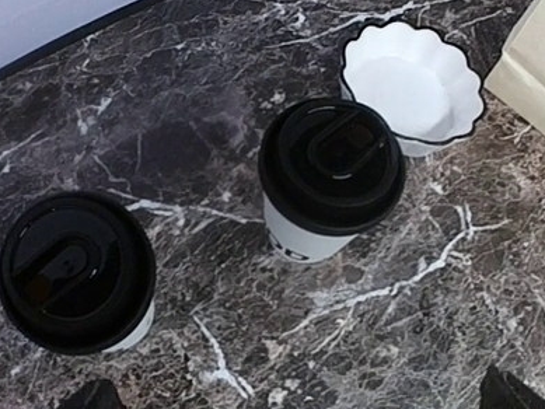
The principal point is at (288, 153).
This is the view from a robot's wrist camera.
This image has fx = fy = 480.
Position of the black lid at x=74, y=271 w.r.t. the fingertips, camera axes x right, y down, z forward, in centimetres. (-10.9, 0.4, 12.6)
